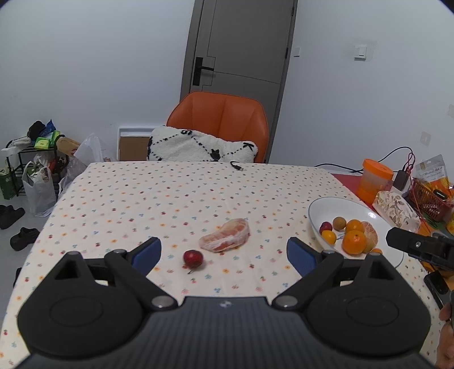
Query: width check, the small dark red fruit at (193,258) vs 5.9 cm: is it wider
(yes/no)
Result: No.
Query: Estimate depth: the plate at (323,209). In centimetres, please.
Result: About 38 cm.
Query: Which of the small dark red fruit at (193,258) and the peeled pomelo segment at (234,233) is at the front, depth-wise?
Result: The small dark red fruit.
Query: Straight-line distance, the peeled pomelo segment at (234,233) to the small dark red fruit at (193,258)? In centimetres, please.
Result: About 8 cm.
